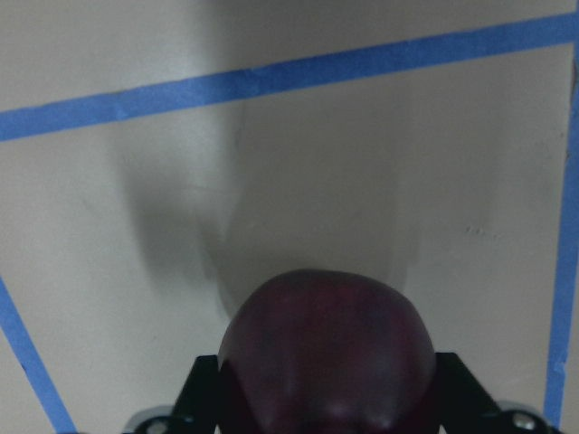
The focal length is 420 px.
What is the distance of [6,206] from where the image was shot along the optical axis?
0.158 m

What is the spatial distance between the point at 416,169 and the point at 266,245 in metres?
0.067

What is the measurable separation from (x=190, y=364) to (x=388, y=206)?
113 millimetres

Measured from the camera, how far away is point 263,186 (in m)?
0.162

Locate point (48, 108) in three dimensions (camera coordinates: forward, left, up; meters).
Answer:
(0.146, 0.085, 0.039)

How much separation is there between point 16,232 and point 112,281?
0.040 meters

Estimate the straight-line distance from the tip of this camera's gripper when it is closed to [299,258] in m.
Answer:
0.044

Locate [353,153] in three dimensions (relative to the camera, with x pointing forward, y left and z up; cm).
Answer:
(16.0, -2.3, 2.5)

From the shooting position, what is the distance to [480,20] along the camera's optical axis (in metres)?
0.145

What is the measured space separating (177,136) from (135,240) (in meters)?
0.046

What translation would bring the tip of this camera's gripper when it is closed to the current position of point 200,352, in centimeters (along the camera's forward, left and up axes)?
(2.8, 5.3, -0.2)

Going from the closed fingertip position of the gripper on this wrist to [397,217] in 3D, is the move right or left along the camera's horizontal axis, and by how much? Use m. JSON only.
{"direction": "right", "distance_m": 0.031}

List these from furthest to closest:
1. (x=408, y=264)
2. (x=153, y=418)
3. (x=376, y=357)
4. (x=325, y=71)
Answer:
(x=408, y=264)
(x=325, y=71)
(x=376, y=357)
(x=153, y=418)

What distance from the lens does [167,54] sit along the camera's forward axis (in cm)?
14.2

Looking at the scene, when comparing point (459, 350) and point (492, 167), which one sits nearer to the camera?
point (492, 167)

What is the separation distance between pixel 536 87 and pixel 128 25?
147 mm

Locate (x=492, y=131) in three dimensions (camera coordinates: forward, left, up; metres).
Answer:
(0.161, -0.077, 0.033)

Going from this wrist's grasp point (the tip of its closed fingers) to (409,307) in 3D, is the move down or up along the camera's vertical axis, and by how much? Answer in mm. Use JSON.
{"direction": "up", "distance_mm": 24}

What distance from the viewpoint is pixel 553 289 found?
7.50 inches

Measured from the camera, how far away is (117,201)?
0.525ft

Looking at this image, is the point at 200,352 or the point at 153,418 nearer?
the point at 153,418

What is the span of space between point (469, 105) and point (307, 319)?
99 millimetres

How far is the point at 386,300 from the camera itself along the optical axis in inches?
5.81

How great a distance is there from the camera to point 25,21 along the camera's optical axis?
5.32 inches

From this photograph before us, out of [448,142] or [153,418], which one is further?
[448,142]

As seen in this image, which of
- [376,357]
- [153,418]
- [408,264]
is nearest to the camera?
[153,418]

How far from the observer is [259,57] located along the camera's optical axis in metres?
0.145
